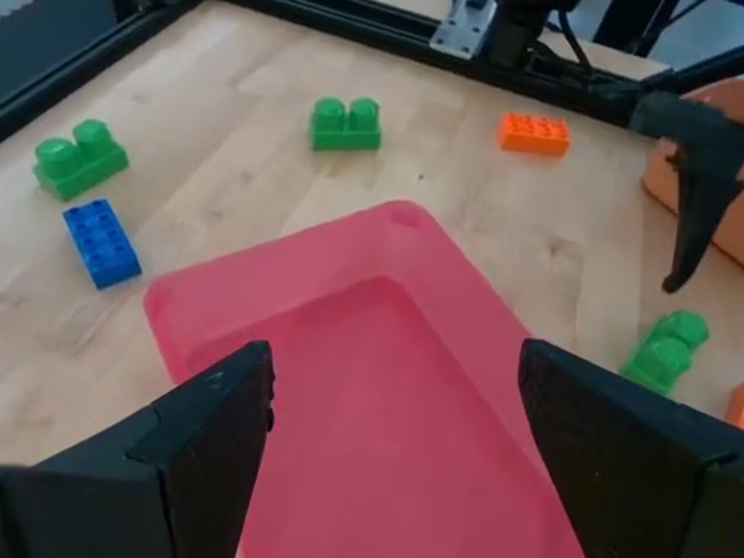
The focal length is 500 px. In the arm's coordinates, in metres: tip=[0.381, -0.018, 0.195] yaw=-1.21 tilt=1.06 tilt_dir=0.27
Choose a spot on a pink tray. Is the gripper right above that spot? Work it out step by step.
Pink tray: at (360, 357)
Spot straight below the gripper: below the image
Error right in the image ≈ 0.025 m
Error up in the image ≈ 0.123 m
Image right, in the arm's axes = (cos(yaw), sin(yaw)) = (cos(-1.21), sin(-1.21)) = (0.353, -0.936)
Image up, in the arm's axes = (-sin(yaw), cos(yaw)) = (0.936, 0.353)
Move = error right × image right + error up × image up = 0.025 × (0.353, -0.936) + 0.123 × (0.936, 0.353) = (0.124, 0.020) m
Goal = tip + move = (0.381, -0.018) + (0.124, 0.020) = (0.505, 0.002) m
Length of the move = √(0.124² + 0.020²) = 0.126 m
Lined up (within 0.02 m)? 0.126 ≥ 0.02, so no
